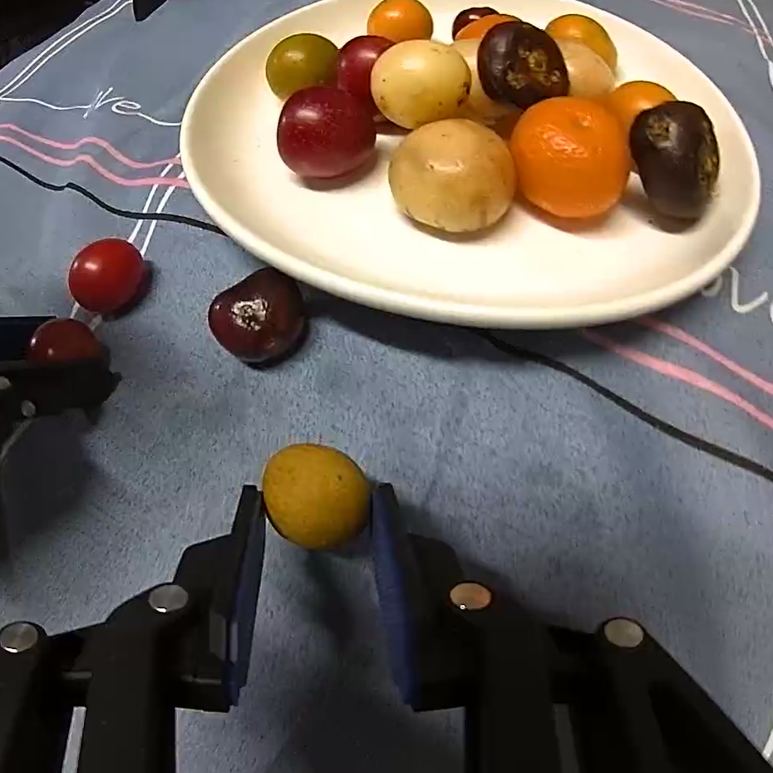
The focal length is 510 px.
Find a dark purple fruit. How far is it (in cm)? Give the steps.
Pixel: (255, 318)
Opposite edges: (219, 344), (302, 293)
Size in pixels = √((302 − 219)² + (344 − 293)²) = 97 px
Physical size ≈ 3.2 cm
Distance from the camera = focal length × physical size / size in pixels = 510 × 3.2 / 97 = 16.8 cm
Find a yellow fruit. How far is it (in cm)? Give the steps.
Pixel: (316, 494)
Opposite edges: (263, 497), (368, 497)
Size in pixels = 368 − 263 = 105 px
Physical size ≈ 2.5 cm
Distance from the camera = focal length × physical size / size in pixels = 510 × 2.5 / 105 = 12.1 cm
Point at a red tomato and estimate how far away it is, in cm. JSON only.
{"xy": [108, 273], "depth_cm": 18.7}
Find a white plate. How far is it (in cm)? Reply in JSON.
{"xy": [533, 273], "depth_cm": 16.2}
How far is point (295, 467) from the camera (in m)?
0.117
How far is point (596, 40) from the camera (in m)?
0.186
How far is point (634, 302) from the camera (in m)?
0.121
